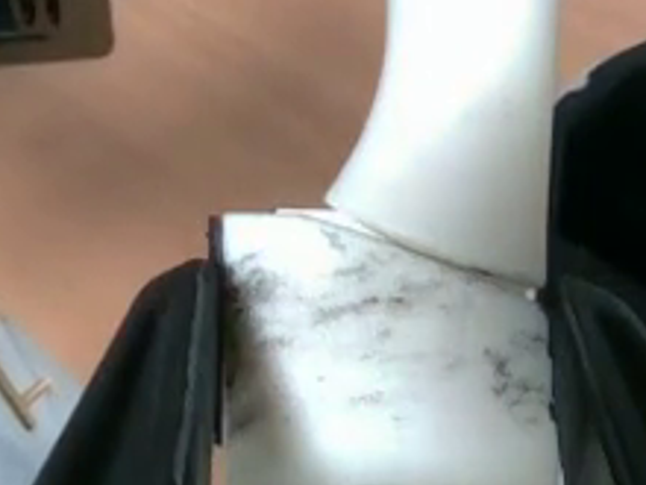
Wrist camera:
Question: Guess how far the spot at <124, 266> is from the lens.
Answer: 52 centimeters

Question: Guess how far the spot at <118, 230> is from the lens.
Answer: 54 centimeters

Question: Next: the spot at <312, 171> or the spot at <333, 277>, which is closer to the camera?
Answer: the spot at <333, 277>

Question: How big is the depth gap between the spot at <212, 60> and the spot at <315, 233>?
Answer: 51 centimeters

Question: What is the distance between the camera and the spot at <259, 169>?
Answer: 57 centimeters

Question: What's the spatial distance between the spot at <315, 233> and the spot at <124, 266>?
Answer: 40 centimeters

